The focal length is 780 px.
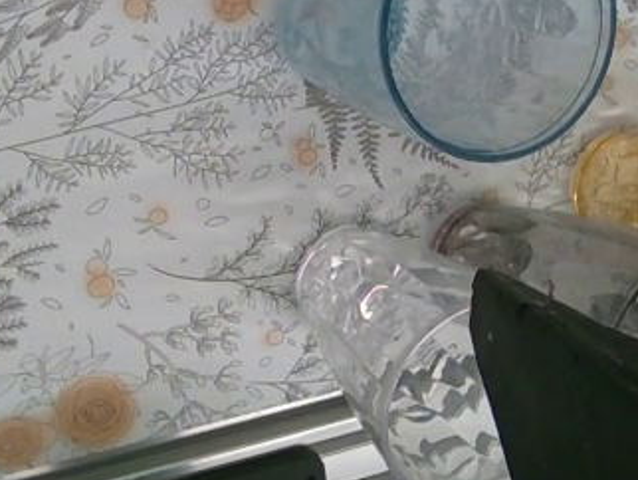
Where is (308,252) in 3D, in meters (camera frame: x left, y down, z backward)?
(0.006, 0.006, -0.393)

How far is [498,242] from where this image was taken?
0.374 metres

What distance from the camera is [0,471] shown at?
0.370m

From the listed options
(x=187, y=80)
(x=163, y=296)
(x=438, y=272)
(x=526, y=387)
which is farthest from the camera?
(x=163, y=296)

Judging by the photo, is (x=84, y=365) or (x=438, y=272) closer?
(x=438, y=272)

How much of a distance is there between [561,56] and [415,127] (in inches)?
2.51

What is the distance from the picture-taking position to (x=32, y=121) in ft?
1.089

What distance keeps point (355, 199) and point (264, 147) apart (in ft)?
0.184

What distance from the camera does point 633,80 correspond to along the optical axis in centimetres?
43.9

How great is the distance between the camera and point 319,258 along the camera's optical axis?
0.379m

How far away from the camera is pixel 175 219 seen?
36.8cm

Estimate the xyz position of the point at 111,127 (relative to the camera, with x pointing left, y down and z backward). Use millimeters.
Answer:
(95, -51, -345)

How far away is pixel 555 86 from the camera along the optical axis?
0.883 feet

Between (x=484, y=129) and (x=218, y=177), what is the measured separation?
0.147 m

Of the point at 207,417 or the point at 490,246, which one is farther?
the point at 207,417

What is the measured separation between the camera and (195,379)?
39.4cm

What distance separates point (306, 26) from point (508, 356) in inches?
8.34
